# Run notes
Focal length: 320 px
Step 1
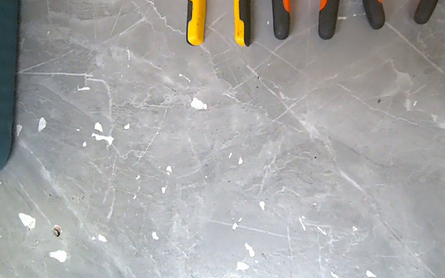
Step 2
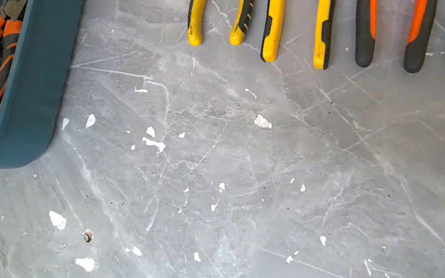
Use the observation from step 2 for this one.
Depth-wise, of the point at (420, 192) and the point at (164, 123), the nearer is the point at (420, 192).
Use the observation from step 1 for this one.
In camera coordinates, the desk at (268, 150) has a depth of 25.8 cm.
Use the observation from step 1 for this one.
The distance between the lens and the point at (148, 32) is 29.3 cm.
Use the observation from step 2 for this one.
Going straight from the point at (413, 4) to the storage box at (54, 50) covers 30.7 cm.
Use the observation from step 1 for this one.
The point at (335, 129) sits 24.2 cm from the camera.
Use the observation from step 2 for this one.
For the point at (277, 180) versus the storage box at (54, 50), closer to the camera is the point at (277, 180).
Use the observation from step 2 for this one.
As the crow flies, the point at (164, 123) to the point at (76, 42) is 13.3 cm.
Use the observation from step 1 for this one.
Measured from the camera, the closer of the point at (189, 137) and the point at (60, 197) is the point at (189, 137).
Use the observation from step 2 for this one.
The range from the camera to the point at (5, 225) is 33.0 cm.
